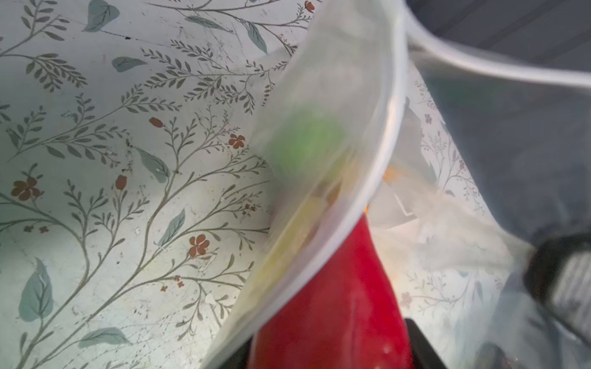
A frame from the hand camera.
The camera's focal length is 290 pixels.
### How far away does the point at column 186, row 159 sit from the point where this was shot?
24.2 centimeters

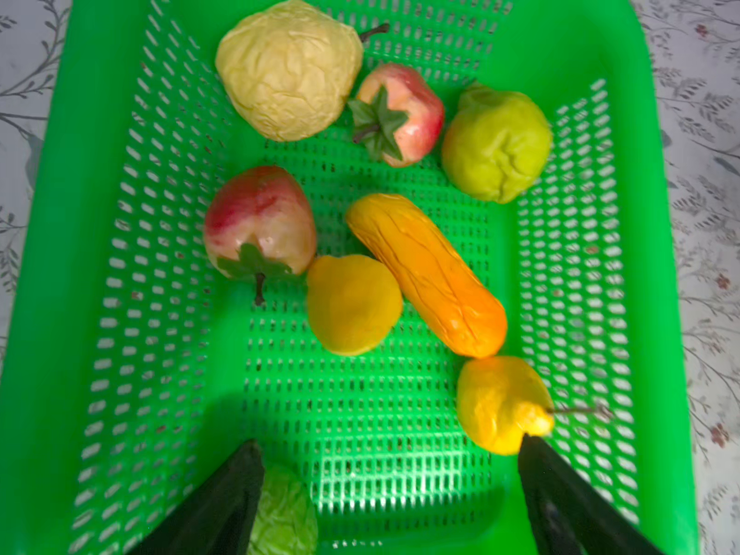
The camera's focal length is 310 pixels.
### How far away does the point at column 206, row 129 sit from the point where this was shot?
18.5 centimeters

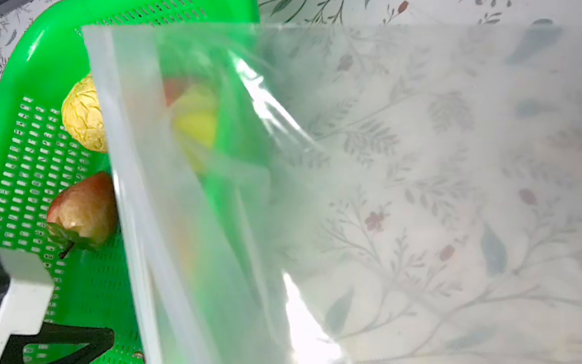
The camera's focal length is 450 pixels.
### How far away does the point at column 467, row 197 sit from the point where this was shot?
27.0 centimeters

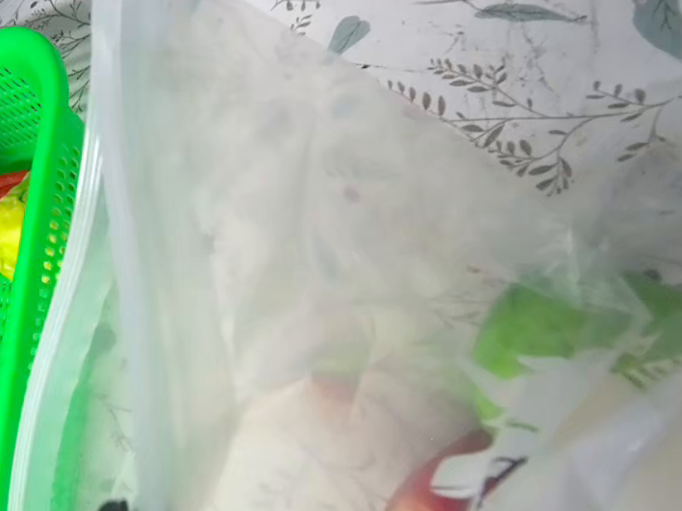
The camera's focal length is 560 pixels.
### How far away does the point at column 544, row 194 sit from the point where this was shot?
28.1 centimeters

